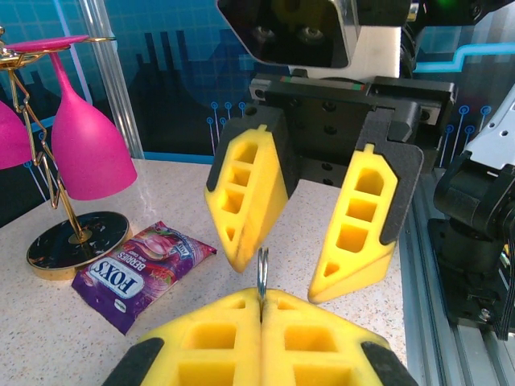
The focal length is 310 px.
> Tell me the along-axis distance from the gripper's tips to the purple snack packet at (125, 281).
24 centimeters
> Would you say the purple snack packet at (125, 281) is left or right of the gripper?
Left
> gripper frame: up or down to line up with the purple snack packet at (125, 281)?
Down
